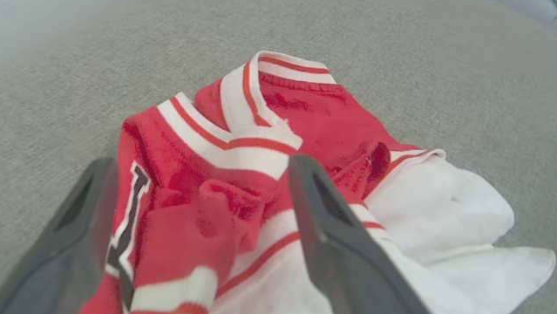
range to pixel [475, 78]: 0.382 m
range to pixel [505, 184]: 0.308 m
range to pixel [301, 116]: 0.254 m
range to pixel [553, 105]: 0.394 m
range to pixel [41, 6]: 0.416 m
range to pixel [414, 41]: 0.393 m
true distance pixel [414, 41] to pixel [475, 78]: 0.059 m
